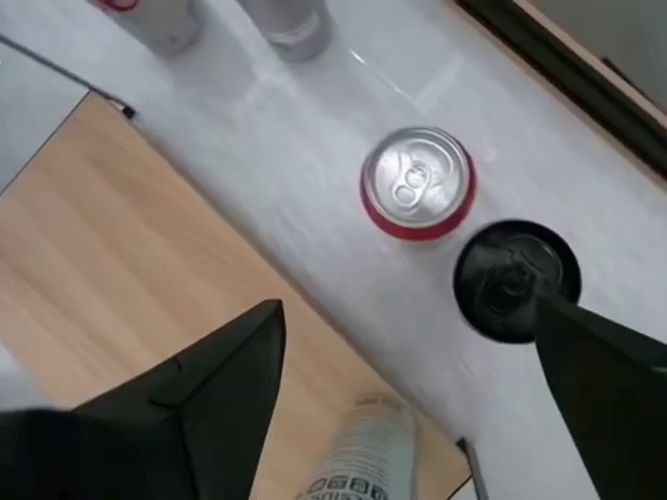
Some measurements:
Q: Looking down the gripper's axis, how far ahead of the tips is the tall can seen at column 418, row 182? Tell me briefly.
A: Around 139 mm forward.
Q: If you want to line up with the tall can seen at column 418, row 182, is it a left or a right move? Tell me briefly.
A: Right, I think.
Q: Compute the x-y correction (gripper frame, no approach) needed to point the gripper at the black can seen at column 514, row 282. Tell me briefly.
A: You'd move 52 mm to the right and 26 mm down.
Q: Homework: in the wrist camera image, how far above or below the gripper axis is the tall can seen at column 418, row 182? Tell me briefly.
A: Moving 5 mm up aligns it.
